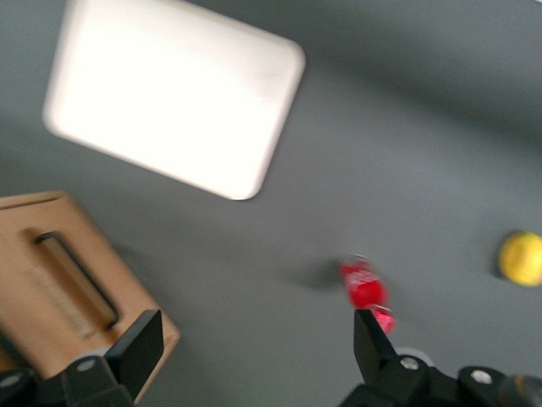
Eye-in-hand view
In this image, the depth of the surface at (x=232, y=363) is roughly 24.4 inches.
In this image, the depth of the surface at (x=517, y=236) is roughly 21.5 inches.
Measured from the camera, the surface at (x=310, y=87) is 20.9 inches away.
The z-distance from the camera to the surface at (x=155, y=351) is 5.4 inches.
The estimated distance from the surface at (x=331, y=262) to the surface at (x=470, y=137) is 12.1 inches.
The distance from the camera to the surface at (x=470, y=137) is 20.8 inches.
